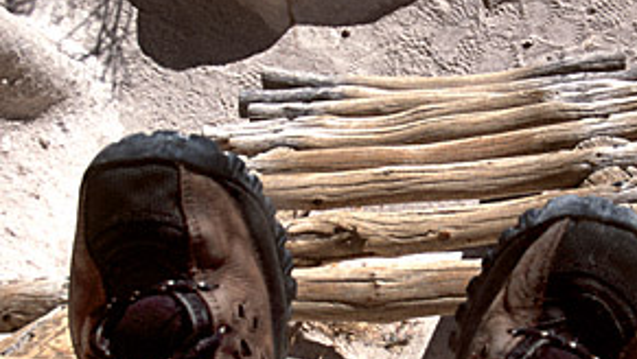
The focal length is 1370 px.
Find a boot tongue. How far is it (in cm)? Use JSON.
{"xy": [158, 327], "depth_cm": 73.3}
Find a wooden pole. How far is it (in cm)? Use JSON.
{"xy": [456, 274], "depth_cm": 100.1}
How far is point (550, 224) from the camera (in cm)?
76.4
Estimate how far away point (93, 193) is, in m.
0.74
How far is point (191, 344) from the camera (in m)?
0.73
